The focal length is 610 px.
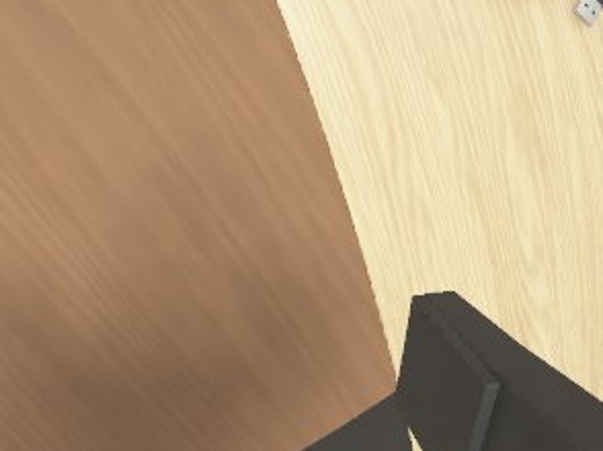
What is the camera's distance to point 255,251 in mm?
253

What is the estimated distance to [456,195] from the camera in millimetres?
267

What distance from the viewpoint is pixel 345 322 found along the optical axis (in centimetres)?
27.4

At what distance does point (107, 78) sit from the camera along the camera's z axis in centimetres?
21.8

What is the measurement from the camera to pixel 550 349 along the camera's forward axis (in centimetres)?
31.0

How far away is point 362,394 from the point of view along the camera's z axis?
0.948ft

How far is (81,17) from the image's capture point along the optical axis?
209mm
